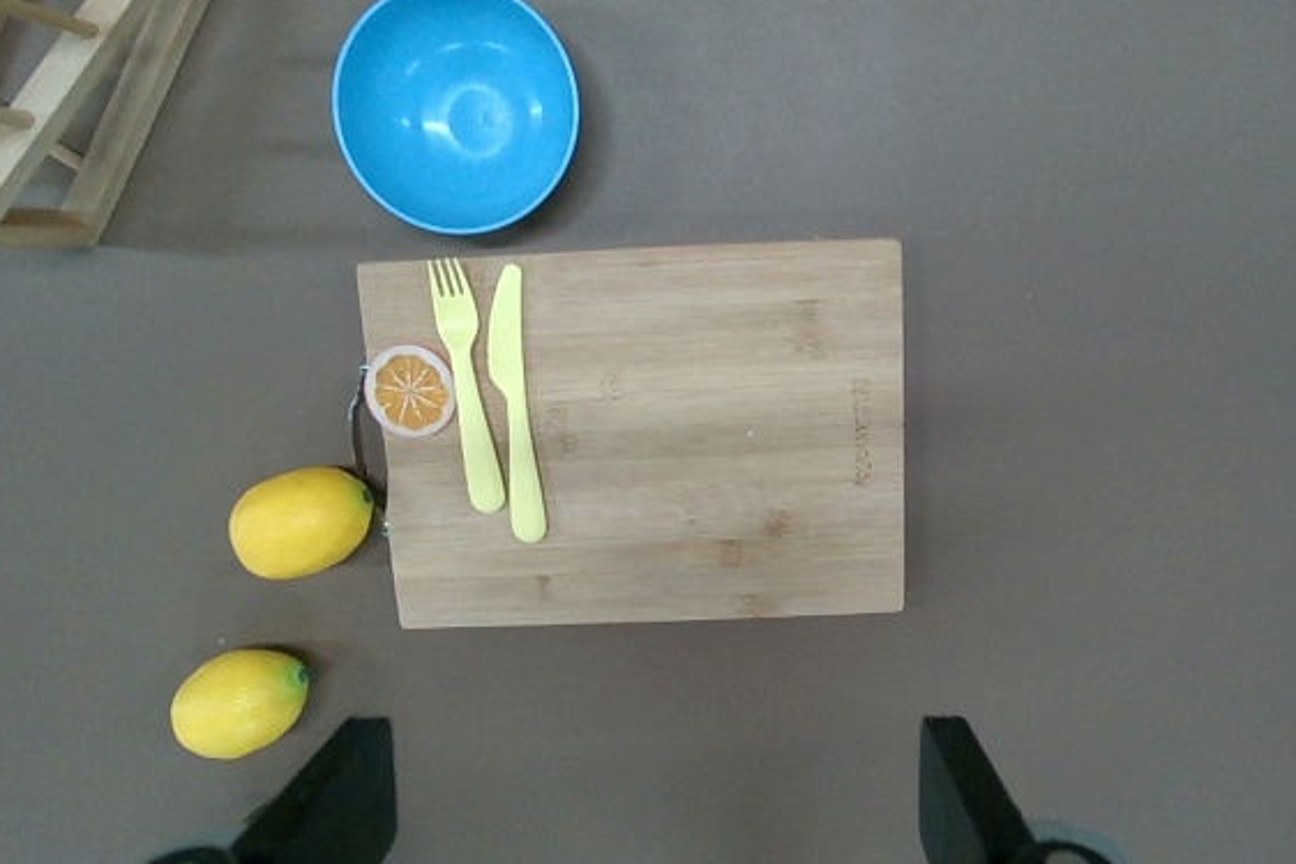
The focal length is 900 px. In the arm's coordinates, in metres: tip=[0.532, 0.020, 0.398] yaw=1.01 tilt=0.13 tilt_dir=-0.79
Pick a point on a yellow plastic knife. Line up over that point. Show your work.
Yellow plastic knife: pixel (506, 321)
Going straight down, the gripper lands at: (717, 361)
Gap right in the image ≈ -0.128 m
Gap up in the image ≈ 0.027 m
Image right, in the arm's axes = (cos(yaw), sin(yaw)) = (cos(1.01), sin(1.01)) = (0.532, 0.847)
Image up, in the arm's axes = (-sin(yaw), cos(yaw)) = (-0.847, 0.532)
Move = gap right × image right + gap up × image up = -0.128 × (0.532, 0.847) + 0.027 × (-0.847, 0.532) = (-0.091, -0.094) m
New position = tip + move = (0.532, 0.020) + (-0.091, -0.094) = (0.441, -0.074) m
Distance to move = √((-0.091)² + (-0.094)²) = 0.131 m
Lined up to begin with (within 0.02 m)? 0.131 ≥ 0.02, so no
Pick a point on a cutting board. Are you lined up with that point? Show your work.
Cutting board: pixel (716, 388)
Going straight down, the gripper lands at: (717, 361)
Gap right in the image ≈ -0.002 m
Gap up in the image ≈ -0.016 m
Image right, in the arm's axes = (cos(yaw), sin(yaw)) = (cos(1.01), sin(1.01)) = (0.532, 0.847)
Image up, in the arm's axes = (-sin(yaw), cos(yaw)) = (-0.847, 0.532)
Move = gap right × image right + gap up × image up = -0.002 × (0.532, 0.847) + (-0.016) × (-0.847, 0.532) = (0.012, -0.010) m
New position = tip + move = (0.532, 0.020) + (0.012, -0.010) = (0.544, 0.010) m
Distance to move = √(0.012² + (-0.010)²) = 0.016 m
Lined up (within 0.02 m)? 0.016 < 0.02, so yes
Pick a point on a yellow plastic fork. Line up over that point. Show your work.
Yellow plastic fork: pixel (455, 307)
Going straight down, the gripper lands at: (717, 361)
Gap right in the image ≈ -0.158 m
Gap up in the image ≈ 0.037 m
Image right, in the arm's axes = (cos(yaw), sin(yaw)) = (cos(1.01), sin(1.01)) = (0.532, 0.847)
Image up, in the arm's axes = (-sin(yaw), cos(yaw)) = (-0.847, 0.532)
Move = gap right × image right + gap up × image up = -0.158 × (0.532, 0.847) + 0.037 × (-0.847, 0.532) = (-0.115, -0.114) m
New position = tip + move = (0.532, 0.020) + (-0.115, -0.114) = (0.417, -0.094) m
Distance to move = √((-0.115)² + (-0.114)²) = 0.162 m
Lined up to begin with (within 0.02 m)? 0.162 ≥ 0.02, so no
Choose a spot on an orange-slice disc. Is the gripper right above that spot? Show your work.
Orange-slice disc: pixel (409, 383)
Going straight down, the gripper lands at: (717, 361)
Gap right in the image ≈ -0.191 m
Gap up in the image ≈ -0.010 m
Image right, in the arm's axes = (cos(yaw), sin(yaw)) = (cos(1.01), sin(1.01)) = (0.532, 0.847)
Image up, in the arm's axes = (-sin(yaw), cos(yaw)) = (-0.847, 0.532)
Move = gap right × image right + gap up × image up = -0.191 × (0.532, 0.847) + (-0.010) × (-0.847, 0.532) = (-0.093, -0.167) m
New position = tip + move = (0.532, 0.020) + (-0.093, -0.167) = (0.439, -0.147) m
Distance to move = √((-0.093)² + (-0.167)²) = 0.191 m
Lined up (within 0.02 m)? 0.191 ≥ 0.02, so no
